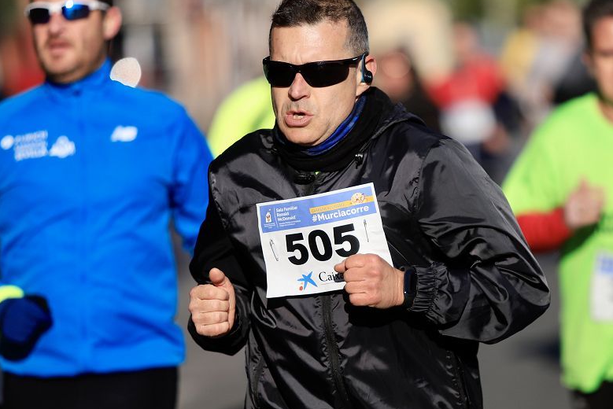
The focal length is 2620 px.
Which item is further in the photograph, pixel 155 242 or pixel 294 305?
pixel 155 242

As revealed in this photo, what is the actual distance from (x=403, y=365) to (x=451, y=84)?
2851 centimetres

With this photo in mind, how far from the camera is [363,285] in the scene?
580 cm

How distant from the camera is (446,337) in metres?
6.37

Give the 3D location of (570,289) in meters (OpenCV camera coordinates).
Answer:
(0.98, 0.32, 9.71)

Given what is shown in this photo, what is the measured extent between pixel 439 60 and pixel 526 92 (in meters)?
18.5

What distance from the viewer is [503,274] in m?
6.20

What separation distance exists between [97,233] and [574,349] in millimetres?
2127

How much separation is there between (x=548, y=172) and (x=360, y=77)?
3371mm

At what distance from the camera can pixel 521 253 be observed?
6.24 meters

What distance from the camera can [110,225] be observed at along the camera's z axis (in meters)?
8.38

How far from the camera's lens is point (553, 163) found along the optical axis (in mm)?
9771

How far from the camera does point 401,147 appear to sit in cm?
635

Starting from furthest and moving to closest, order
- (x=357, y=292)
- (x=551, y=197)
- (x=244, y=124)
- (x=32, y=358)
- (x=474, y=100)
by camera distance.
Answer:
(x=474, y=100) > (x=244, y=124) > (x=551, y=197) > (x=32, y=358) > (x=357, y=292)

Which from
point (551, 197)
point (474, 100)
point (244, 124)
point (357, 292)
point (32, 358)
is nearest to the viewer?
point (357, 292)

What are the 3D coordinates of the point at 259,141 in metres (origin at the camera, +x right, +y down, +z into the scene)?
(-0.12, -0.16, 6.71)

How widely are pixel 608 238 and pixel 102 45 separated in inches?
79.6

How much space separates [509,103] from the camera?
124 feet

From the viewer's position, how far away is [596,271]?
31.3 feet

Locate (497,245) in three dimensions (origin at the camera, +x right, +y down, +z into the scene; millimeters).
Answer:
(453, 96, 6198)

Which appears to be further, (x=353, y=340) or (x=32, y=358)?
(x=32, y=358)

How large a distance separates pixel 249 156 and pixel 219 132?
6163mm

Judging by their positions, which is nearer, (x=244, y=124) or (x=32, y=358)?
(x=32, y=358)
